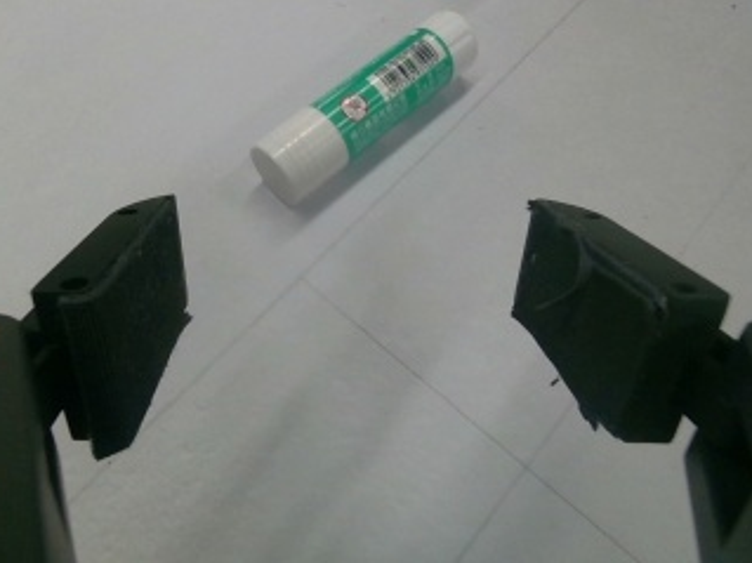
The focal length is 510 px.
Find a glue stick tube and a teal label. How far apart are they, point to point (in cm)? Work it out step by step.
Glue stick tube: at (326, 133), depth ~ 17.7 cm
Teal label: at (376, 97), depth ~ 18.2 cm
Gap in the image plane ~ 2.3 cm
Depth gap = 18.2 - 17.7 = 0.5 cm
Distance = sqrt(gap in the image plane**2 + depth gap**2) = sqrt(2.3**2 + 0.5**2) = 2.4 cm
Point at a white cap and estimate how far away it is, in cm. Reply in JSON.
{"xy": [298, 156], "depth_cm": 17.5}
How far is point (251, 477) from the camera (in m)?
0.152
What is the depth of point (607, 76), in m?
0.207
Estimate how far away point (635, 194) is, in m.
0.184
